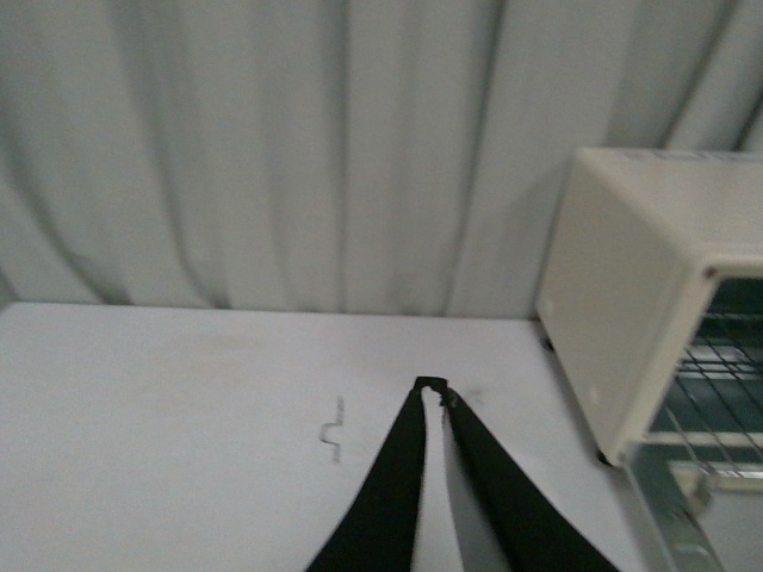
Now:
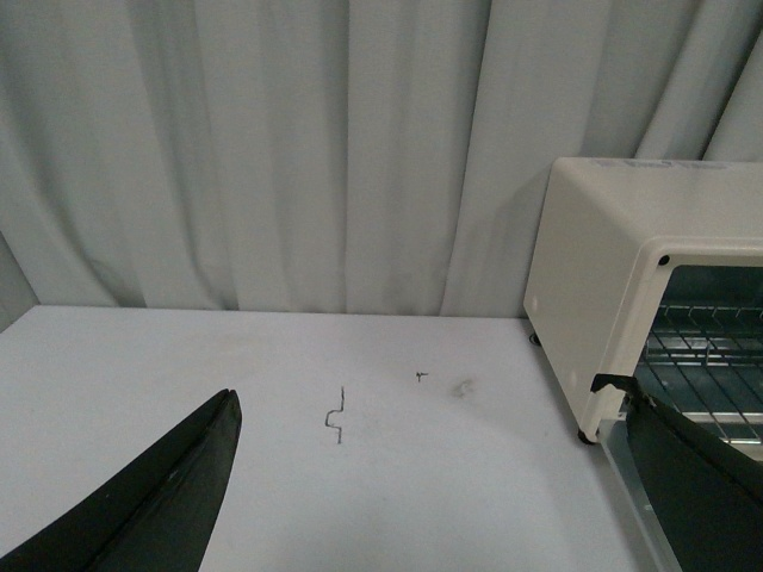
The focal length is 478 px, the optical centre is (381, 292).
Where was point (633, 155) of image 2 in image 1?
[662, 145]
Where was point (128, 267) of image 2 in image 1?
[111, 263]
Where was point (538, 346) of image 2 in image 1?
[552, 352]
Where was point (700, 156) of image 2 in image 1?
[736, 147]
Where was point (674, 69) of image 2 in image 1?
[713, 49]
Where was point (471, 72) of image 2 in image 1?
[485, 51]
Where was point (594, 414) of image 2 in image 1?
[618, 435]
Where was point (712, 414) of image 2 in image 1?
[747, 434]
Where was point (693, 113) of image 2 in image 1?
[731, 99]
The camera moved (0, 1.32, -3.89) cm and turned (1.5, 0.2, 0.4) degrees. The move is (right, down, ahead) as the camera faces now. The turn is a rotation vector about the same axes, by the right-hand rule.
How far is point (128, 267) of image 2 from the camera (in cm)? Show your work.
In image 1: (111, 263)
Lens distortion: small
With the camera's turn undone = (111, 263) rotated by (-1.5, -0.2, -0.4) degrees = (109, 277)
Shift in x = 109 − 128 = -19 px
Pixels from centre = 109 − 381 = -272 px
Depth = (focal length × move right − pixels from centre × move ahead) / shift = (478 × 0 − (-272) × (-3.89)) / (-19) = (0 − 1058.08) / (-19) = -1058.08 / (-19) = 55.7 cm
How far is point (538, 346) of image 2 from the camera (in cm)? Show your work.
In image 1: (552, 352)
Lens distortion: small
With the camera's turn undone = (552, 352) rotated by (-1.5, -0.2, -0.4) degrees = (551, 363)
Shift in y = 363 − 346 = 17 px
Pixels from centre = 363 − 292 = 71 px
Depth = (focal length × move down − pixels from centre × move ahead) / shift = (478 × 1.32 − 71 × (-3.89)) / 17 = (630.96 − (-276.19)) / 17 = 907.15 / 17 = 53.4 cm
